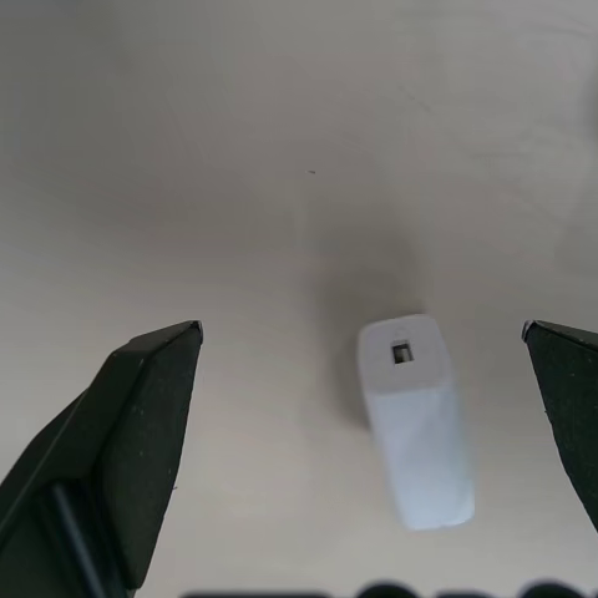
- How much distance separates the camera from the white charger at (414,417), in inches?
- 4.7 in
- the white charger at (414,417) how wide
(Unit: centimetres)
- 2.1 cm
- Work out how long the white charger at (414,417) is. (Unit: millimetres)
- 58 mm
